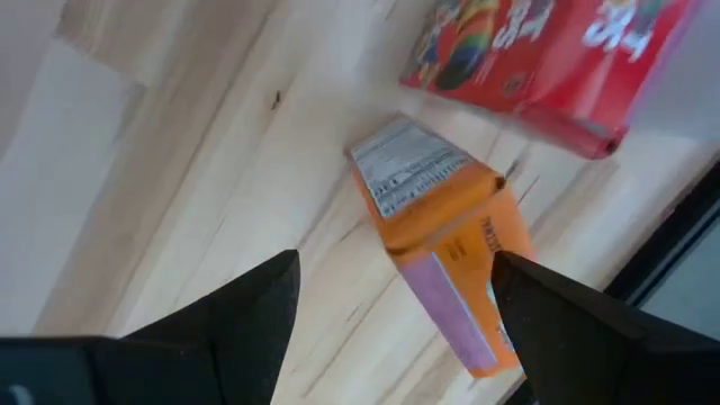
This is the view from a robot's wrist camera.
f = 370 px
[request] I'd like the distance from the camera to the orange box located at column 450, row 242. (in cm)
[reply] 10.6 centimeters.
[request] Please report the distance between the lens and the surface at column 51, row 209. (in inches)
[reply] 7.2 inches.
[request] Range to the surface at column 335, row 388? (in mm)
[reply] 261 millimeters.
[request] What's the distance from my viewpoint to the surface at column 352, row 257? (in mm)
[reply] 231 millimeters.
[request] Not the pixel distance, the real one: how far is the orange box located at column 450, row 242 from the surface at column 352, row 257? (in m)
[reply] 0.132 meters.
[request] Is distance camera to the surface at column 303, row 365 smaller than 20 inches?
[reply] Yes.
